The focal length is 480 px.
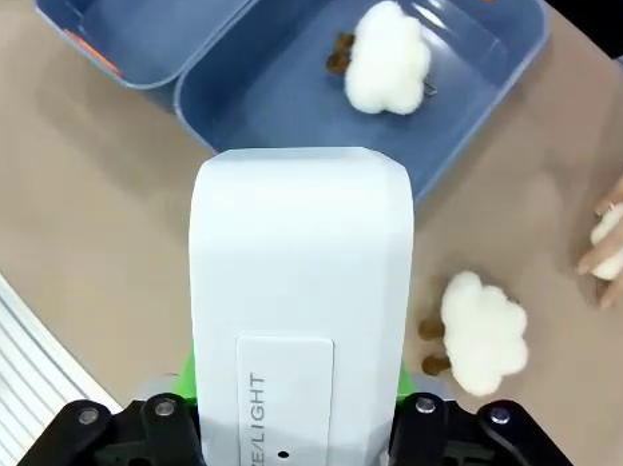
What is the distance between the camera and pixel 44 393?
57.7cm

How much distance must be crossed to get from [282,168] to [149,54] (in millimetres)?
414

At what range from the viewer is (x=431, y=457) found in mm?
87

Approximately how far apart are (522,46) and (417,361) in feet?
0.967

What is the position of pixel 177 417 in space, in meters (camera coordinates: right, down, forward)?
(-0.029, 0.040, 0.097)

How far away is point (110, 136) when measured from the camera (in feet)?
1.455

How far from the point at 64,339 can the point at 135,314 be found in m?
0.084

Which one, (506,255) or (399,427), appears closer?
(399,427)

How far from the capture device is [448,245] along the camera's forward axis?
0.424 m

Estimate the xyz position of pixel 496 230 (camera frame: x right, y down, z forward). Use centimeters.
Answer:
(17.0, -0.2, 42.4)

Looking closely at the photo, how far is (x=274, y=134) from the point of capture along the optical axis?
430 millimetres

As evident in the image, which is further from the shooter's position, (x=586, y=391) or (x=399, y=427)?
(x=586, y=391)

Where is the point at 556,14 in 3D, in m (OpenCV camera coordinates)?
(0.269, -0.233, 0.440)

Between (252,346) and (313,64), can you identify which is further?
(313,64)

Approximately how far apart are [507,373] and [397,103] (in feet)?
0.821

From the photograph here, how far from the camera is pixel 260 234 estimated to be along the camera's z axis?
0.090 metres

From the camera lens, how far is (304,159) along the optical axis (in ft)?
0.324

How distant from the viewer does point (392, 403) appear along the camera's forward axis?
0.333ft

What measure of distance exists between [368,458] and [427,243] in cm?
33.7

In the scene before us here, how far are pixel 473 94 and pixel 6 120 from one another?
491mm

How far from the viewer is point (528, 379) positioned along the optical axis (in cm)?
41.1
